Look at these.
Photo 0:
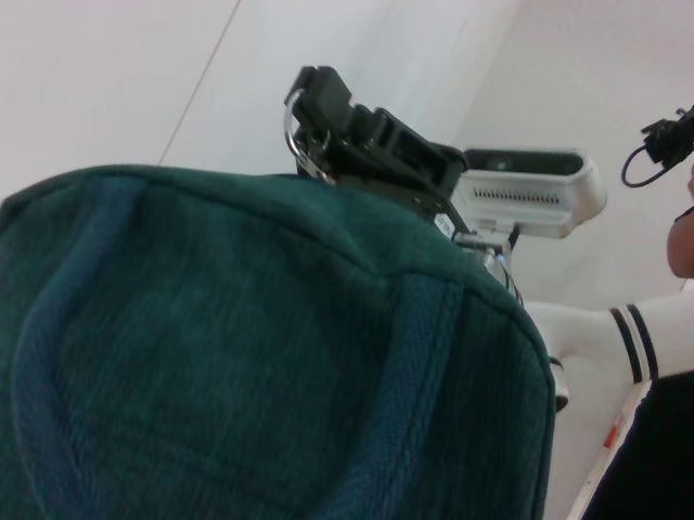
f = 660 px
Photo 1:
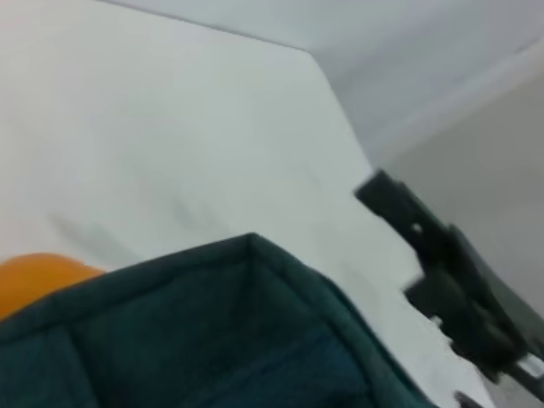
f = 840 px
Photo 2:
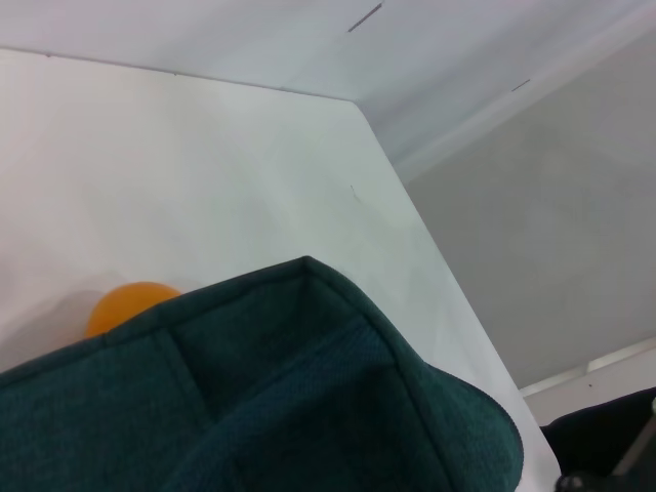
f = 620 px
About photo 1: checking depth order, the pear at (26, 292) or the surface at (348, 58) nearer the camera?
The pear at (26, 292)
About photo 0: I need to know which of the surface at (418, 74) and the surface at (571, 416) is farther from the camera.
The surface at (571, 416)
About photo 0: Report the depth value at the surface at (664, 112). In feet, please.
5.0ft
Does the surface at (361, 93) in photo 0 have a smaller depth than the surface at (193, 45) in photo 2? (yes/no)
No
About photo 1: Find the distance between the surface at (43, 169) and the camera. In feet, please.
1.5ft
